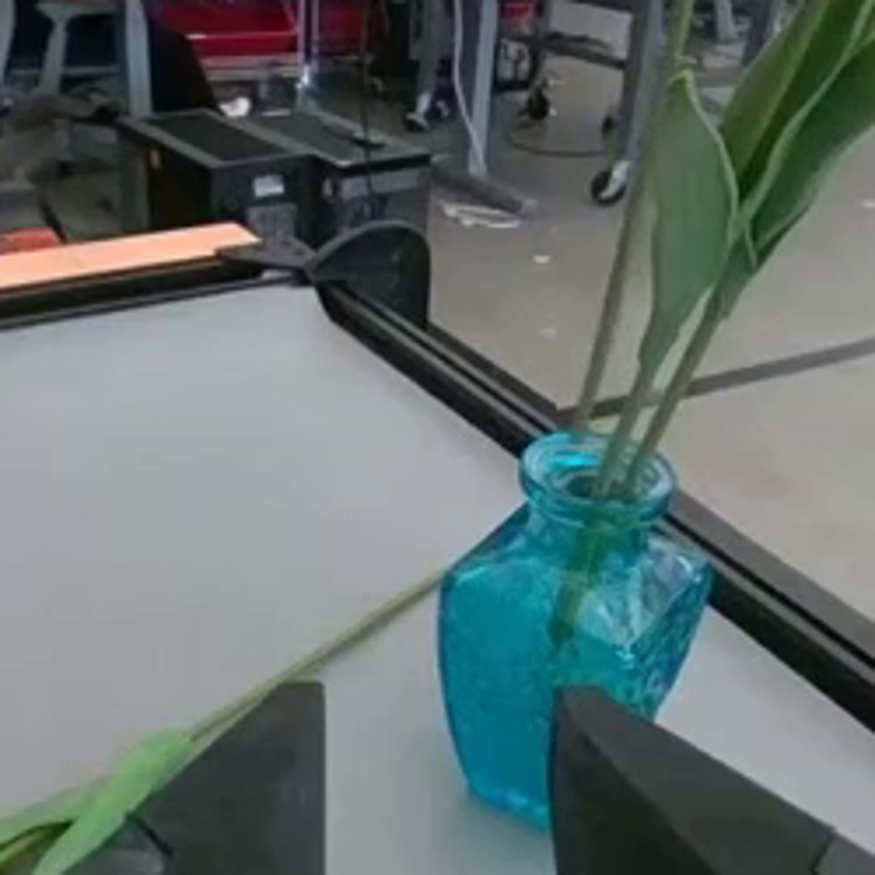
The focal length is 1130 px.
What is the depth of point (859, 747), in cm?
41.3
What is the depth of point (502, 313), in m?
2.908
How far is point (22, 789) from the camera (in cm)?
38.4
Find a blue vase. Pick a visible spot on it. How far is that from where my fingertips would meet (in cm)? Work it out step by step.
Where the fingertips would meet: pixel (448, 720), depth ≈ 10.9 cm
Blue vase: pixel (523, 656), depth ≈ 33.9 cm
Ahead = object depth − fingertip depth = 33.9 − 10.9 = 23.0 cm
Right of the fingertips ≈ 4.5 cm
Down from the fingertips ≈ 2.0 cm
Total distance = √(ahead² + right² + down²) = √(23.0² + 4.5² + 2.0²) = 23.5 cm
